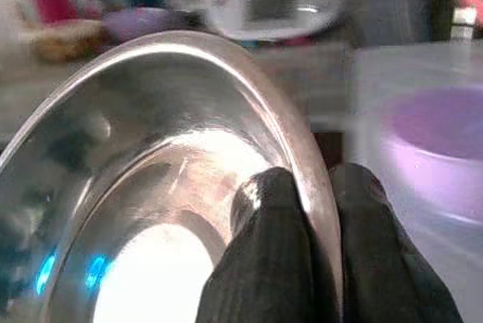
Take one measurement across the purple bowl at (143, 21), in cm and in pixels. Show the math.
Actual size ≈ 17.2 cm
Edges: (107, 29), (180, 13)
Size in pixels = √((180 − 107)² + (29 − 13)²) = 75 px
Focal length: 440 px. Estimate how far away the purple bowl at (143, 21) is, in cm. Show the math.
Depth = focal length × actual size ÷ size in pixels = 440 × 17.2 ÷ 75 = 100.9 cm
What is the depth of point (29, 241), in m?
0.160
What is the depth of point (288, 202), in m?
0.076
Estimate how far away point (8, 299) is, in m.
0.156
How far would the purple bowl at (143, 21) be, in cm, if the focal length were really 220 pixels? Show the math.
Depth = focal length × actual size ÷ size in pixels = 220 × 17.2 ÷ 75 = 50.5 cm
